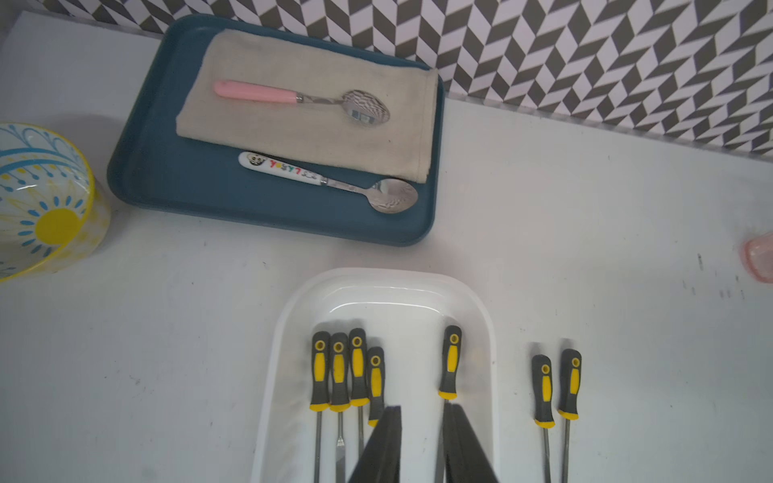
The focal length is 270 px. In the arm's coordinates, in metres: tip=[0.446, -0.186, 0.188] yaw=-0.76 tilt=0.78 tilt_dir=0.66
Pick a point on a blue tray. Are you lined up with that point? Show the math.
Blue tray: pixel (167, 180)
Where the gripper would land if lowered vertically: (377, 368)
Gap right in the picture ≈ -0.223 m
Gap up in the picture ≈ 0.175 m
Picture right, in the arm's axes = (cos(yaw), sin(yaw)) = (cos(-0.76), sin(-0.76)) = (0.725, -0.689)
Picture up, in the arm's axes = (-sin(yaw), cos(yaw)) = (0.689, 0.725)
Move = gap right × picture right + gap up × picture up = -0.223 × (0.725, -0.689) + 0.175 × (0.689, 0.725) = (-0.041, 0.281) m
New position = tip + move = (0.446, -0.186) + (-0.041, 0.281) = (0.405, 0.095) m
Length of the move = √((-0.041)² + 0.281²) = 0.284 m
Lined up (within 0.02 m)? 0.284 ≥ 0.02, so no
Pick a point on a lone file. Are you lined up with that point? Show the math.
Lone file: pixel (451, 364)
Where the gripper would land if lowered vertically: (377, 368)
Gap right in the picture ≈ 0.070 m
Gap up in the picture ≈ 0.003 m
Picture right, in the arm's axes = (cos(yaw), sin(yaw)) = (cos(-0.76), sin(-0.76)) = (0.725, -0.689)
Picture up, in the arm's axes = (-sin(yaw), cos(yaw)) = (0.689, 0.725)
Move = gap right × picture right + gap up × picture up = 0.070 × (0.725, -0.689) + 0.003 × (0.689, 0.725) = (0.053, -0.046) m
New position = tip + move = (0.446, -0.186) + (0.053, -0.046) = (0.499, -0.232) m
Length of the move = √(0.053² + (-0.046)²) = 0.070 m
Lined up (within 0.02 m)? 0.070 ≥ 0.02, so no
